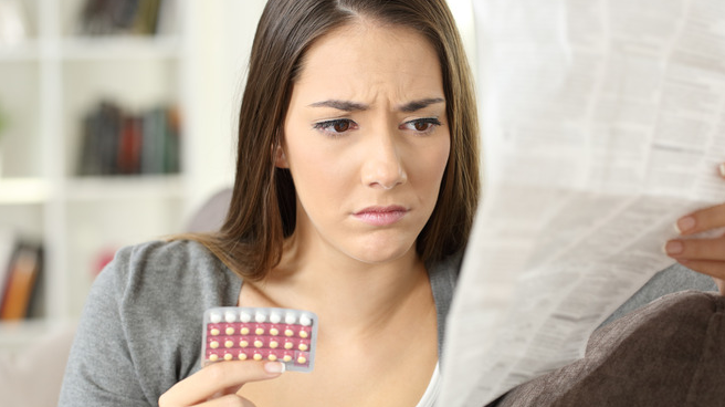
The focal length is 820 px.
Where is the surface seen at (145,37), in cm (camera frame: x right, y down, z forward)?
(-82, -63, 312)

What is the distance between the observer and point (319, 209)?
1.06m

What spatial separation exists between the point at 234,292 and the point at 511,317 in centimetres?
62

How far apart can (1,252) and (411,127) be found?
2419 millimetres

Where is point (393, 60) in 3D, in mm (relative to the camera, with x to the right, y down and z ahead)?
(39, -178, 1022)

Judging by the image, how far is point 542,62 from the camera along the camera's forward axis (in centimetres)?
63

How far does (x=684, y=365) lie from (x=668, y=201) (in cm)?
19

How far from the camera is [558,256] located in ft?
2.30

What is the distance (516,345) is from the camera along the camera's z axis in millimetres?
745

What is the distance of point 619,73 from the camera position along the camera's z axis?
2.14 ft

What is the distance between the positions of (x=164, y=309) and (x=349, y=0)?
19.7 inches

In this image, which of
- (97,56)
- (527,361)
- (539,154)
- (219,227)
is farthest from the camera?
(97,56)

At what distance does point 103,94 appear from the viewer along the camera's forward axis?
322 cm

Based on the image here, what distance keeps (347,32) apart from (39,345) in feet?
3.13

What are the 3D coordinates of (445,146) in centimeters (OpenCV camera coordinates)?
(11, -7, 107)

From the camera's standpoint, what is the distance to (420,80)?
1034 millimetres

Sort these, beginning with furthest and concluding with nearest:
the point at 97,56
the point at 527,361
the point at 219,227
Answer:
1. the point at 97,56
2. the point at 219,227
3. the point at 527,361

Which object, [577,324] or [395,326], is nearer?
[577,324]

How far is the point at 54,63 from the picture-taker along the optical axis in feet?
10.0

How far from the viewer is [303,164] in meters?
1.06

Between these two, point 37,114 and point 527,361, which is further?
point 37,114

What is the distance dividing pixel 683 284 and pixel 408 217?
34 cm

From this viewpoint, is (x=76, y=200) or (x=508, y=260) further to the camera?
(x=76, y=200)
